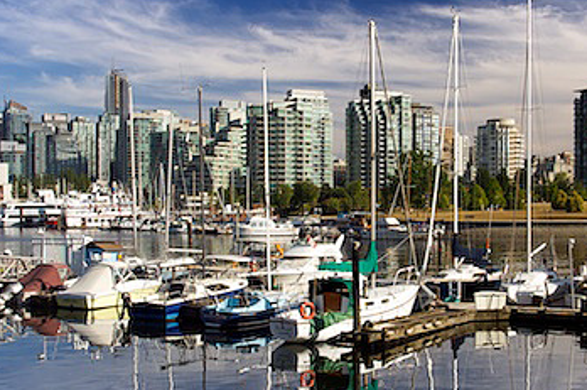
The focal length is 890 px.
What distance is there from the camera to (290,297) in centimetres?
4282

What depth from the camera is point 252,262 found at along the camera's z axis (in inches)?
2184

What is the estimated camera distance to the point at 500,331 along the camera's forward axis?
3798 centimetres

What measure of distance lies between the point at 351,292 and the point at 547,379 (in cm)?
932

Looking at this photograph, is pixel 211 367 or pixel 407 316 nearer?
pixel 211 367

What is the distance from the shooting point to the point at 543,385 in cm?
2616

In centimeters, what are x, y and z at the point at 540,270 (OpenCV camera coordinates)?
(1321, 409, 4731)

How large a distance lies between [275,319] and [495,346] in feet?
27.9

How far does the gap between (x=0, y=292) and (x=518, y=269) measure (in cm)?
3289

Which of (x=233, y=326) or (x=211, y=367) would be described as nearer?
(x=211, y=367)

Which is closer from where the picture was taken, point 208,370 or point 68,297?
point 208,370

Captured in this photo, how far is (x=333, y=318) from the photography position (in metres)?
33.5

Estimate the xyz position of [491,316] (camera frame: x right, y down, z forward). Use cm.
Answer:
(902, 555, 4025)

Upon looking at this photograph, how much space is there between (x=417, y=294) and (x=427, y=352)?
777cm

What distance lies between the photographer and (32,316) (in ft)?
150

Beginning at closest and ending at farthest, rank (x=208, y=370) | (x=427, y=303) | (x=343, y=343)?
(x=208, y=370) < (x=343, y=343) < (x=427, y=303)

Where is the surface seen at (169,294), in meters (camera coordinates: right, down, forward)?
(-5.95, 4.83, 43.03)

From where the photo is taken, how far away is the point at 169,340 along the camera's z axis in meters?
37.1

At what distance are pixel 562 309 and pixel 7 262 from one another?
35.2m

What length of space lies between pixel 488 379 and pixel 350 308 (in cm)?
876

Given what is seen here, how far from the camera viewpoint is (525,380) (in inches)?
1064

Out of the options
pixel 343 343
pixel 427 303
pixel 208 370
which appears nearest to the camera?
pixel 208 370

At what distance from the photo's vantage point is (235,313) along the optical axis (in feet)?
127
